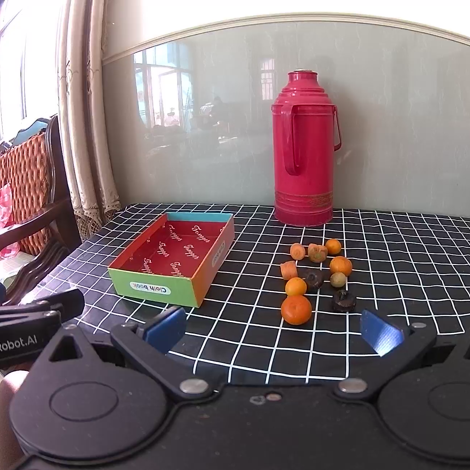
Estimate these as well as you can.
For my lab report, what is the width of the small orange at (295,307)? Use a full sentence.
To fit around the small orange at (295,307), the fingers should spread 4.2 centimetres.
